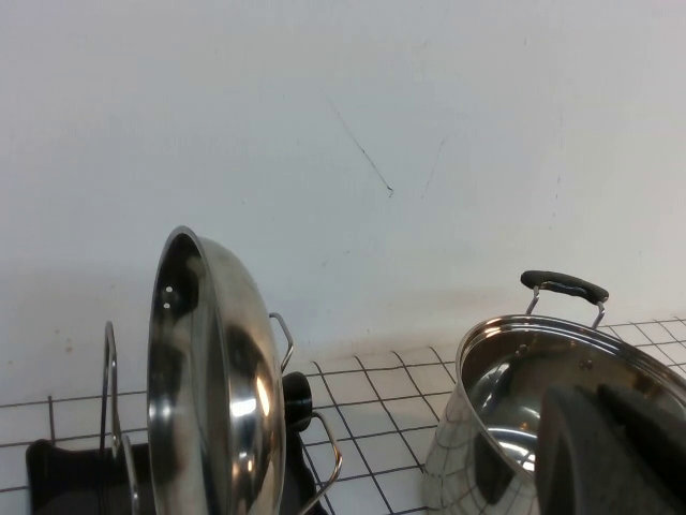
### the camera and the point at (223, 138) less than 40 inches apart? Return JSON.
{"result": true}

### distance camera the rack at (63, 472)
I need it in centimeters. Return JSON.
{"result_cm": 48.2}

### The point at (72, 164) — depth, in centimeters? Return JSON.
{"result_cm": 44.0}

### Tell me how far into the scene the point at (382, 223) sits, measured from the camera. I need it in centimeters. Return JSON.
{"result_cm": 58.8}

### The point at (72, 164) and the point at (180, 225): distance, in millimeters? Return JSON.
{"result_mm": 93}

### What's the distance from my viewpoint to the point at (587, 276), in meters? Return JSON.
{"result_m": 0.762}

